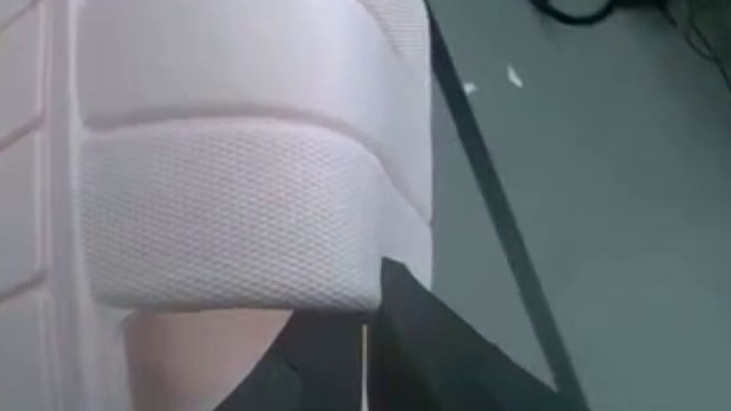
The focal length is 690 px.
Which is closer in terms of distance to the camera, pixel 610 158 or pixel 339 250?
pixel 339 250

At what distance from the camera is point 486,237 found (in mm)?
1719

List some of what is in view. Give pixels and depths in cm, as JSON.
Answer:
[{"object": "broad ribbed strap", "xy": [356, 282], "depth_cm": 9.5}]

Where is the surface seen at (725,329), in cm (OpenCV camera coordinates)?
(103.1, 35.3, 212.0)

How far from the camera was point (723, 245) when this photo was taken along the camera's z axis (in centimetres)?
221.6

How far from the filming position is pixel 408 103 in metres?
0.125

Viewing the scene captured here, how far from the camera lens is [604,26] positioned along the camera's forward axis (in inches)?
88.54

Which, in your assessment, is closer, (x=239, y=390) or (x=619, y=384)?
(x=239, y=390)

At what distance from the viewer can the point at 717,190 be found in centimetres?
227.9

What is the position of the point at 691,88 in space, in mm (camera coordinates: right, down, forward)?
(1076, -393, 2390)

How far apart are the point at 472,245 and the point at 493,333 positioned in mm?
206

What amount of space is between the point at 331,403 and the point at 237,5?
6.7 centimetres

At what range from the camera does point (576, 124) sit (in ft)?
6.661

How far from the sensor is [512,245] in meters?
1.759

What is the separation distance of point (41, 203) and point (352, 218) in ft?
0.164

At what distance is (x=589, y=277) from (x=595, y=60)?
0.703m

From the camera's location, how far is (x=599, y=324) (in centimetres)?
185.8
